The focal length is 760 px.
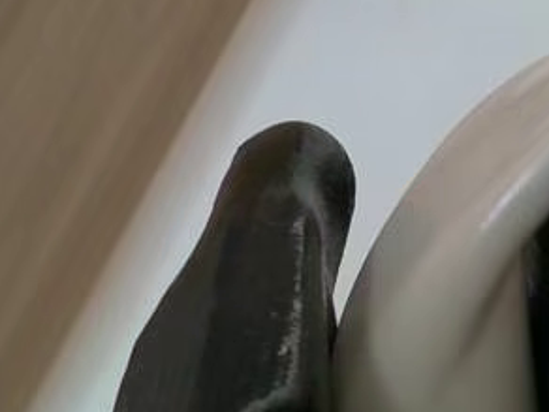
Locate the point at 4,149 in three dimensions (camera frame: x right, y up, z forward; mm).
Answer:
(-305, 64, 852)

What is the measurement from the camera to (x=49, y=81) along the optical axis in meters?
0.86

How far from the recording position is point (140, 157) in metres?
0.95

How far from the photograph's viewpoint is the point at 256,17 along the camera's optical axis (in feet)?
2.99

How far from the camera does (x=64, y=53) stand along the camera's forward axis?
853mm

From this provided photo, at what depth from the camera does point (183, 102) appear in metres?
0.97

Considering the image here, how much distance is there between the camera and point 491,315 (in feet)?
0.20

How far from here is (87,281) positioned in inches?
37.15

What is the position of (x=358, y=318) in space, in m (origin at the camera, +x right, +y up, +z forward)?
(0.007, -0.010, 0.068)

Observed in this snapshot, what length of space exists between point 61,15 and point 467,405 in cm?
84.3

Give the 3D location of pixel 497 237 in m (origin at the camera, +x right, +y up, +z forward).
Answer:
(0.018, -0.003, 0.062)

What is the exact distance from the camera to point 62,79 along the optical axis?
0.86 meters

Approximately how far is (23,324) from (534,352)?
0.94m

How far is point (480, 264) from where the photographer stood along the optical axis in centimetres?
6.2
